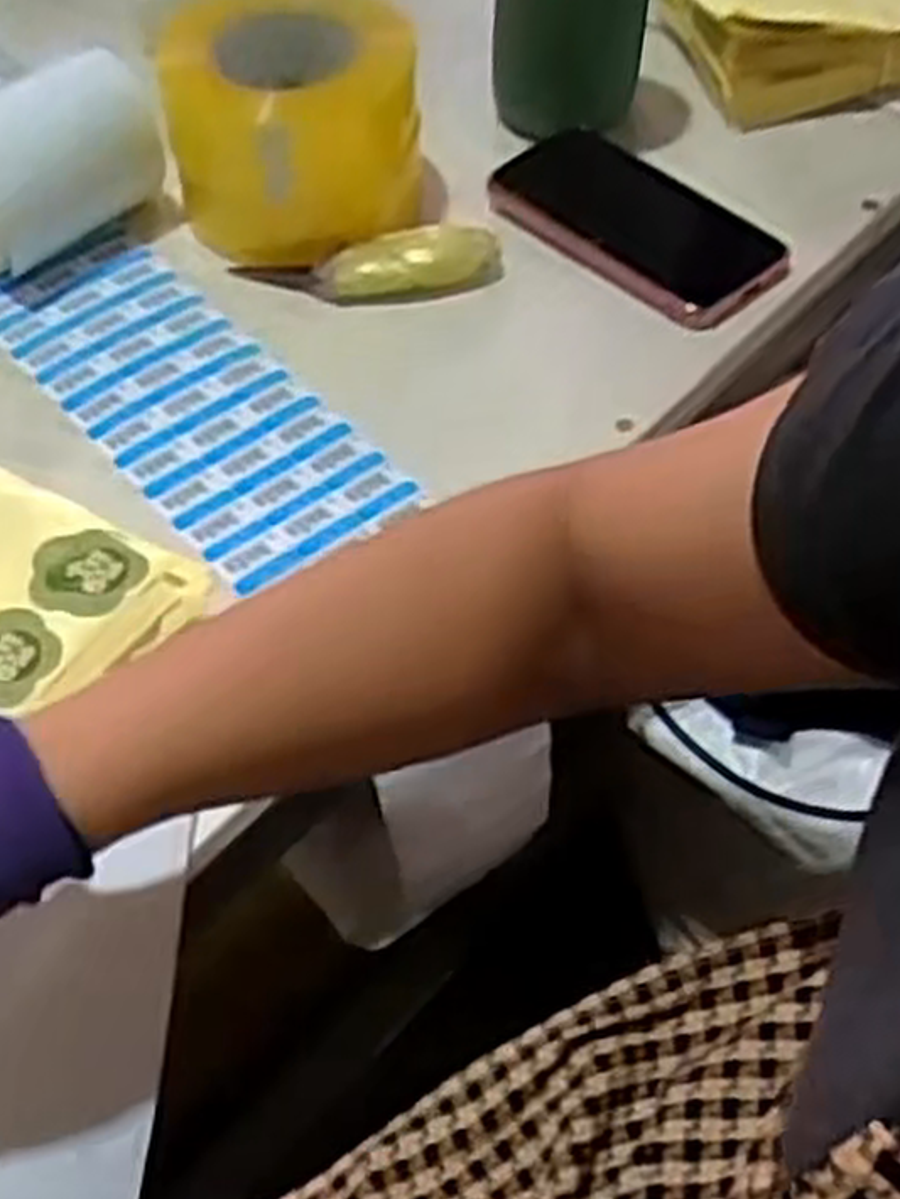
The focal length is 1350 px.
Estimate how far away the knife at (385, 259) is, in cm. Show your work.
Edges: (306, 289), (500, 242)
True size parallel to the image plane: about 10.9 cm
Size in pixels = sqrt((500 - 306)^2 + (289 - 242)^2) = 200 px
Depth = focal length * true size / size in pixels = 1350 * 10.9 / 200 = 73.6 cm
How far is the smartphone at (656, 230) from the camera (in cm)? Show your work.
Edges: (515, 156), (755, 299)
True size parallel to the image plane: about 15.6 cm
Size in pixels = sqrt((755 - 515)^2 + (299 - 156)^2) = 279 px
Depth = focal length * true size / size in pixels = 1350 * 15.6 / 279 = 75.5 cm
